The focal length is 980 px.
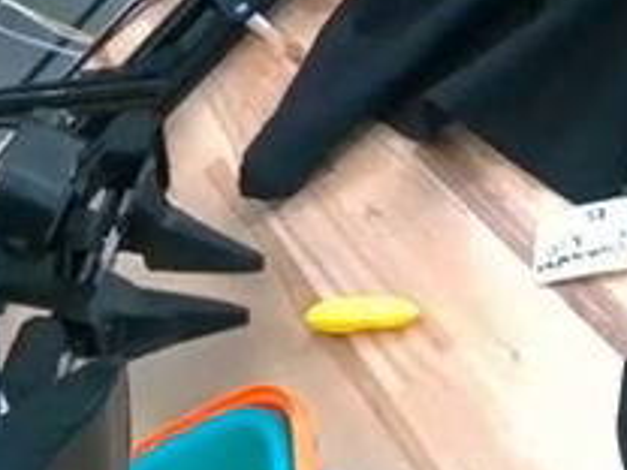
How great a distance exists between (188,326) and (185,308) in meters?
0.011

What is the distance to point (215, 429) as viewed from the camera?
0.390 m

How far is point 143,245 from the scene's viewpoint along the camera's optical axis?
53.0 centimetres

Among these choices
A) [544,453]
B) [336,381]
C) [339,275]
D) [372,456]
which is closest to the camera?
[544,453]

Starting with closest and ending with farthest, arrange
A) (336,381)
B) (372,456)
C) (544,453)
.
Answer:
(544,453) < (372,456) < (336,381)

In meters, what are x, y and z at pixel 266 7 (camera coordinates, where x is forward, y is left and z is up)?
(0.695, 0.034, 0.162)

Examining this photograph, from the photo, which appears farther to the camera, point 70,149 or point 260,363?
point 260,363

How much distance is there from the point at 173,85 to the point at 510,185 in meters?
0.319

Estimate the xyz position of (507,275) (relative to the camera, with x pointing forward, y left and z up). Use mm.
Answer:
(453, -89, -19)

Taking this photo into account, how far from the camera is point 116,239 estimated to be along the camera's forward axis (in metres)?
0.517

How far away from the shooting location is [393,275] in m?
0.498

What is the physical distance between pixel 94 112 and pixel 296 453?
435 mm

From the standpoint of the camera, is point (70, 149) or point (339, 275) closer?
point (70, 149)

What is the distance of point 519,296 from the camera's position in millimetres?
444

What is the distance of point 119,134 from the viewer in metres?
0.541

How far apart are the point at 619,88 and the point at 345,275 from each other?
0.167 meters

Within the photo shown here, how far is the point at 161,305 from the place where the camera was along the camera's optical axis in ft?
1.612

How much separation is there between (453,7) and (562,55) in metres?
0.080

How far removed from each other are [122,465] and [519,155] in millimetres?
399

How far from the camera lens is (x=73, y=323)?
0.475 meters

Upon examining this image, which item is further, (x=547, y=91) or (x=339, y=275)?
(x=339, y=275)

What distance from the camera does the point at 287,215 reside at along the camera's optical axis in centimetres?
57.5

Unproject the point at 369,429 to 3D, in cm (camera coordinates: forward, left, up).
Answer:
(45.9, -2.6, -9.1)
